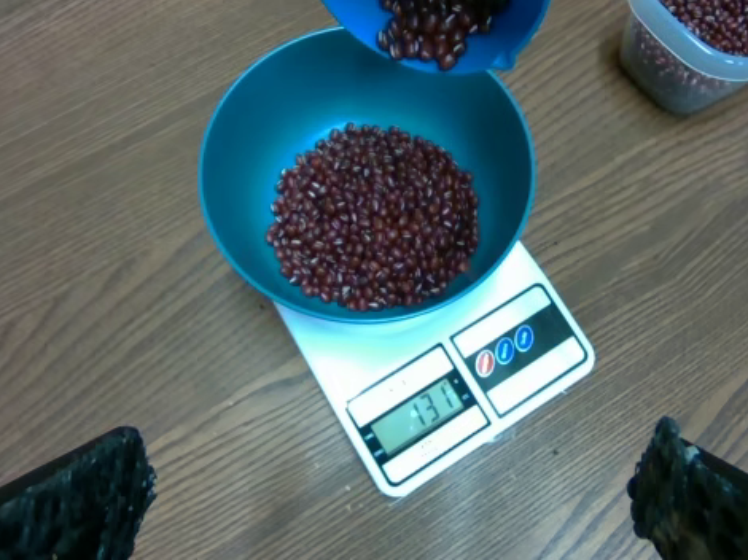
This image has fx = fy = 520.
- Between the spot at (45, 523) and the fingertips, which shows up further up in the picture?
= the fingertips
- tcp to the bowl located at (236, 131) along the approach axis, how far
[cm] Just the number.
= 21.7
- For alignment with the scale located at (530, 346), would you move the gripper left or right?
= right
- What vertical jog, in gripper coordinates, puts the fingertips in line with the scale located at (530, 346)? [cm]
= 10.6 down
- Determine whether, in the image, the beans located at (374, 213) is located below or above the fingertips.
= above
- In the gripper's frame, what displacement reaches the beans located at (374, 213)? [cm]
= 1.6 left, 2.9 down, 21.5 forward
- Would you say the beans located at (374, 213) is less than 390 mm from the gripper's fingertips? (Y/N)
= Y
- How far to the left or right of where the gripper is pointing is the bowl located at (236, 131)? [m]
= 0.091 left
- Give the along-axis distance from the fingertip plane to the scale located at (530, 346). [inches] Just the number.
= 7.7
